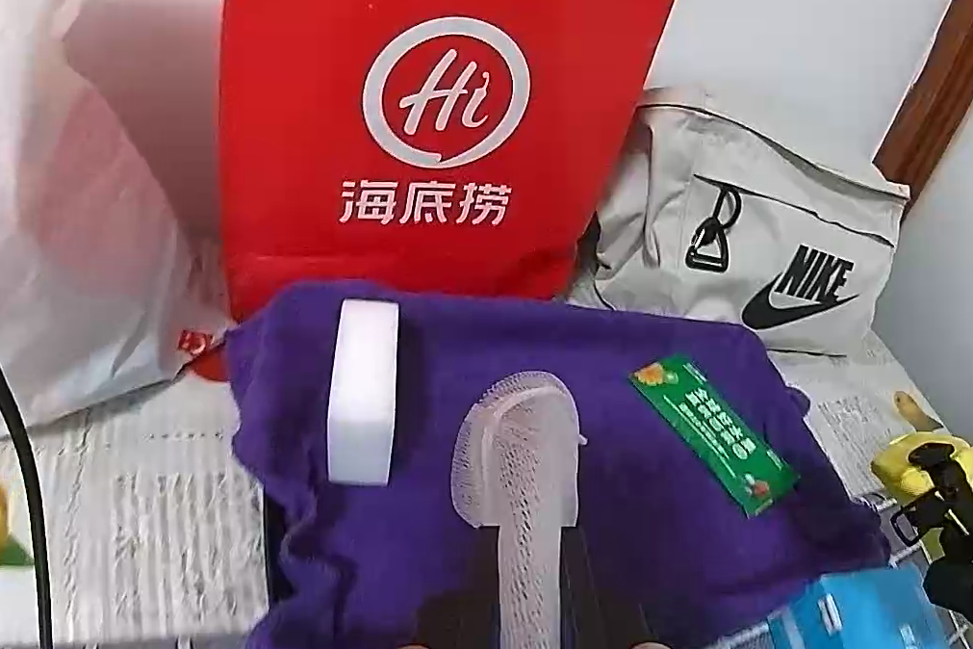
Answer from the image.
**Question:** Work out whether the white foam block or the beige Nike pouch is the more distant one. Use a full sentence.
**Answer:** Seen from the camera, of the white foam block and the beige Nike pouch the further one is the beige Nike pouch.

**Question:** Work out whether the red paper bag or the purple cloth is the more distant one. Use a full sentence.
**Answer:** Seen from the camera, of the red paper bag and the purple cloth the further one is the purple cloth.

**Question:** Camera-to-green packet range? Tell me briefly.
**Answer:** The green packet sits 36.9 centimeters from the camera.

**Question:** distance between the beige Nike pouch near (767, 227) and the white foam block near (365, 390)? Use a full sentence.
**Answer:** distance from the beige Nike pouch to the white foam block is roughly 31.4 centimeters

